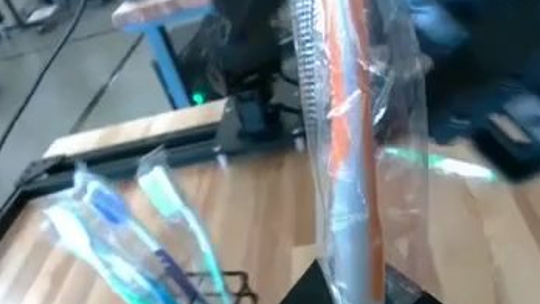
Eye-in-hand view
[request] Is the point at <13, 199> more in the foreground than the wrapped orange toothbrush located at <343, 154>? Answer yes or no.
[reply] no
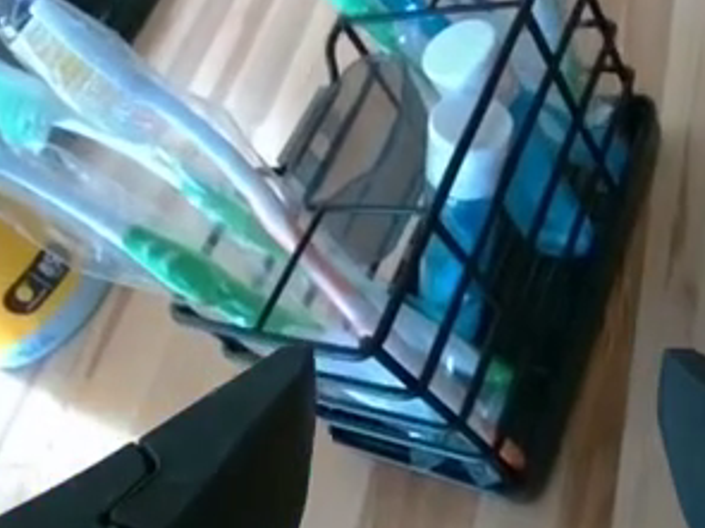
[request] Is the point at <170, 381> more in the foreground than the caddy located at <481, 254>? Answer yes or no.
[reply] no
